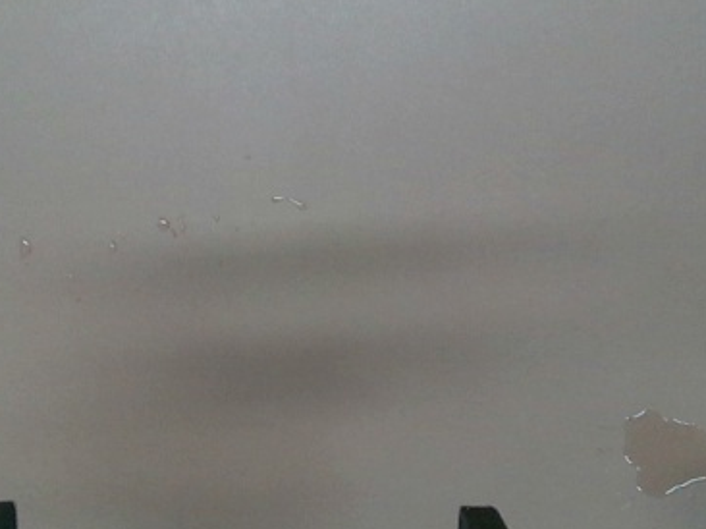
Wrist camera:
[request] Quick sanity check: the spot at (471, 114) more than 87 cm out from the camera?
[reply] No.
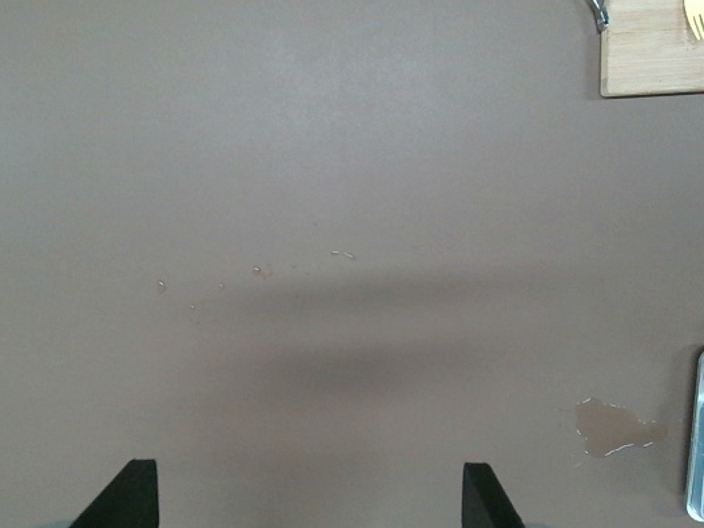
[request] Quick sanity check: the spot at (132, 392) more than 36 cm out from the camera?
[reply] Yes.
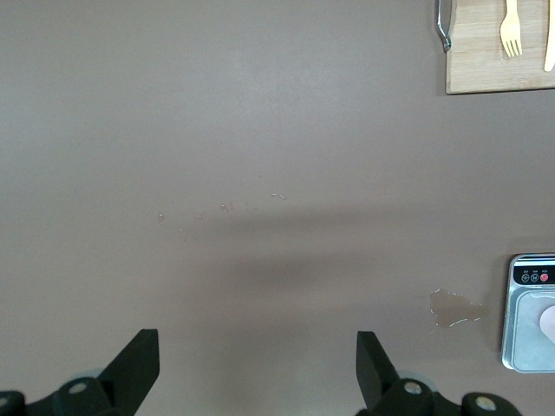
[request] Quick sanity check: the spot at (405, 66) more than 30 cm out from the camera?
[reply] Yes.
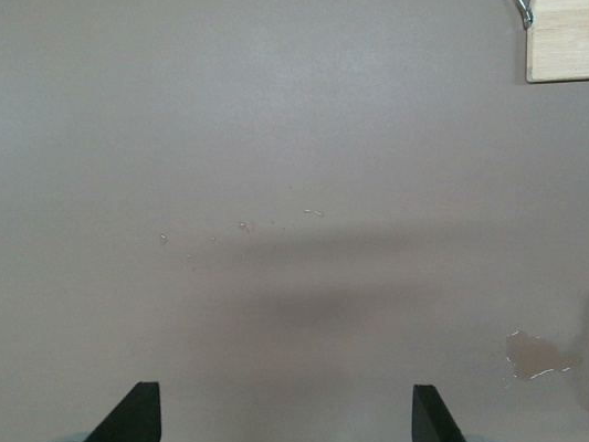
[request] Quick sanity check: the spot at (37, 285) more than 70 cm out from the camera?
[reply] No.
